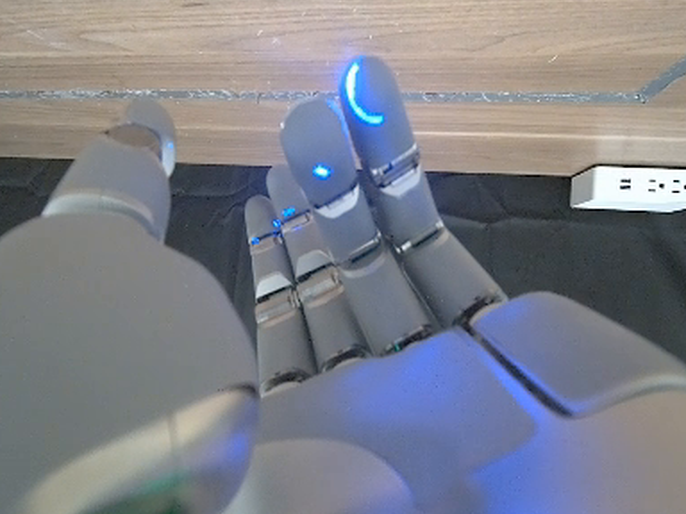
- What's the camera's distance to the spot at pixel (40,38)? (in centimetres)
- 31.9cm
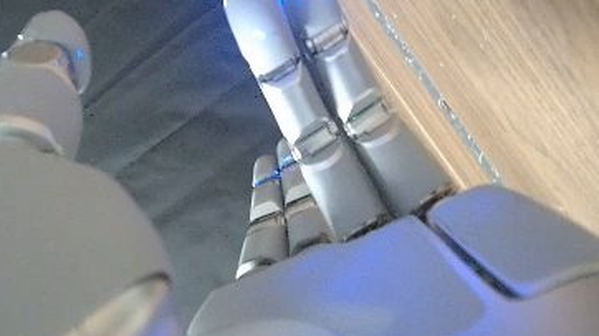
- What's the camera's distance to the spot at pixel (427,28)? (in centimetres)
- 24.3cm
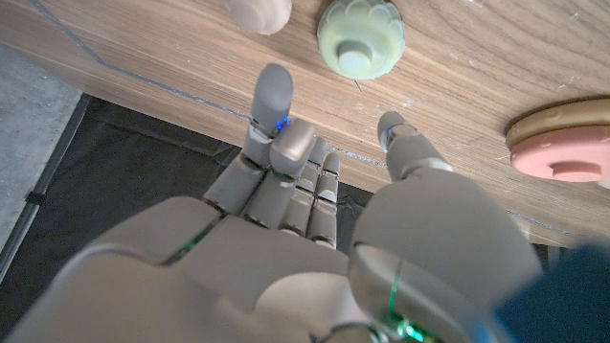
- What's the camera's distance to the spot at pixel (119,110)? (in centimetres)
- 58.6cm
